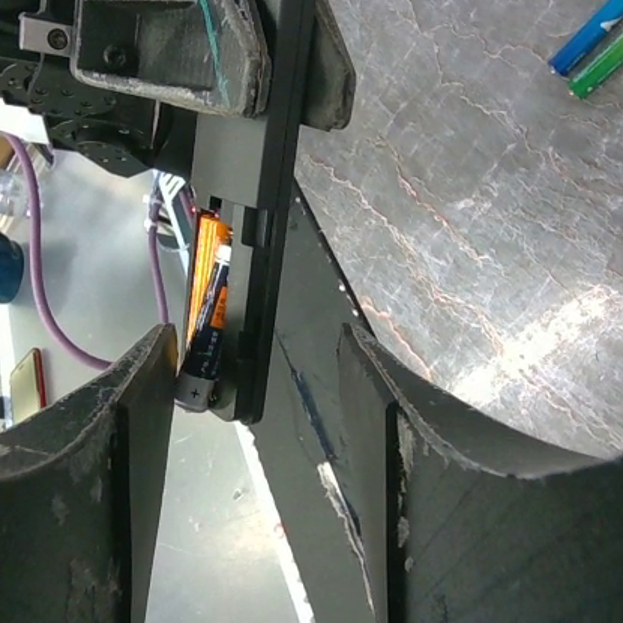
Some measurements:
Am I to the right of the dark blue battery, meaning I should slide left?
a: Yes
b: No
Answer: b
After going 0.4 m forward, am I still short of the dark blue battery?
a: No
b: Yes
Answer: a
